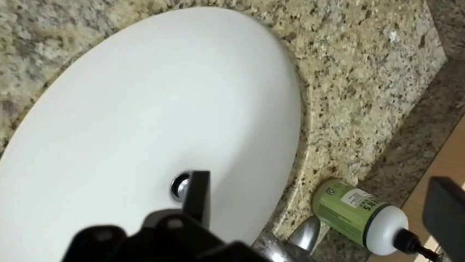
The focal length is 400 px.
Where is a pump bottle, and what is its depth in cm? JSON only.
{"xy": [348, 215], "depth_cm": 54.1}
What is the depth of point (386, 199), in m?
0.611
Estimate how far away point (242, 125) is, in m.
0.506
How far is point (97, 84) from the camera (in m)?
0.360
